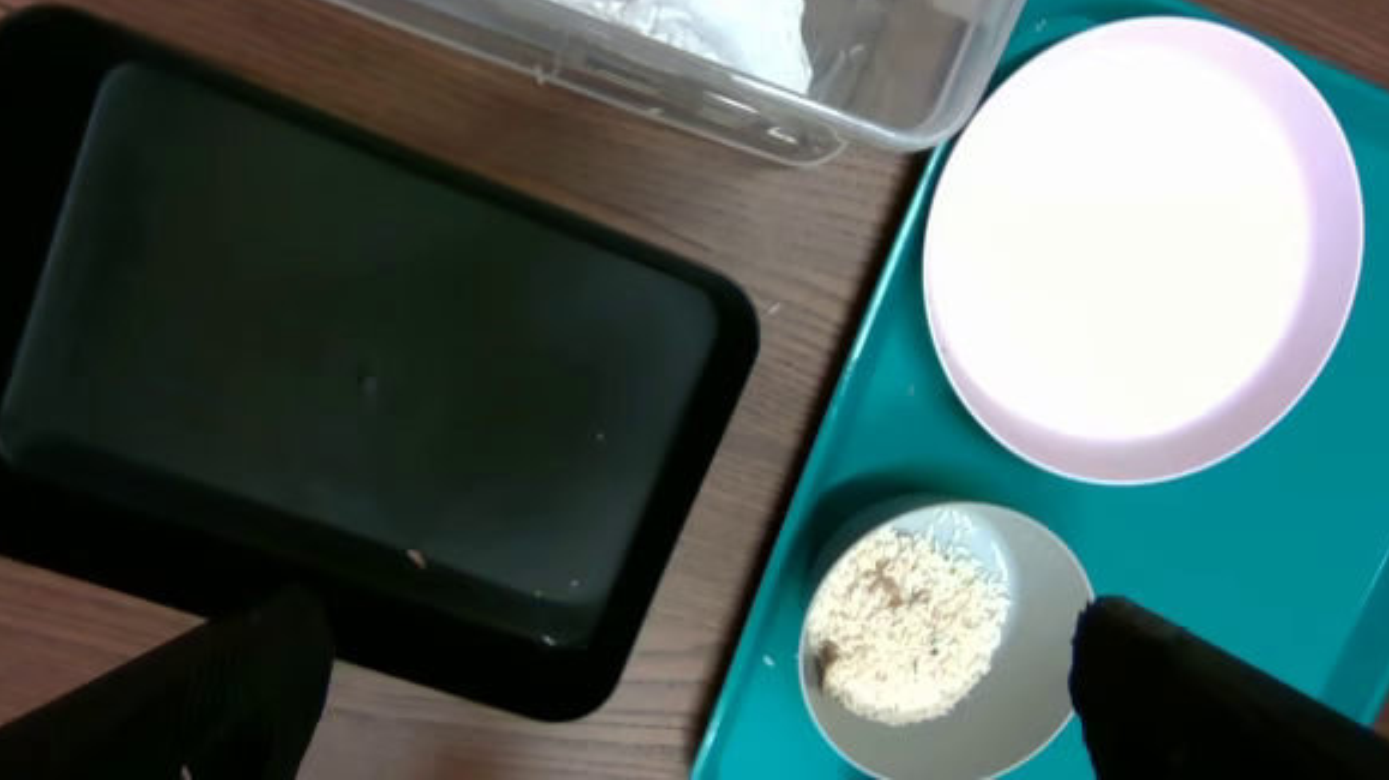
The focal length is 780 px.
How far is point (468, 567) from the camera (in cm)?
32.6
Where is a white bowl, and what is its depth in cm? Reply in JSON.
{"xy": [1143, 255], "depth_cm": 32.9}
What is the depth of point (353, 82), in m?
0.294
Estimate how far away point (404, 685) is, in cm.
33.4
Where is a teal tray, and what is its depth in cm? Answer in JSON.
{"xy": [1287, 550], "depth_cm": 36.3}
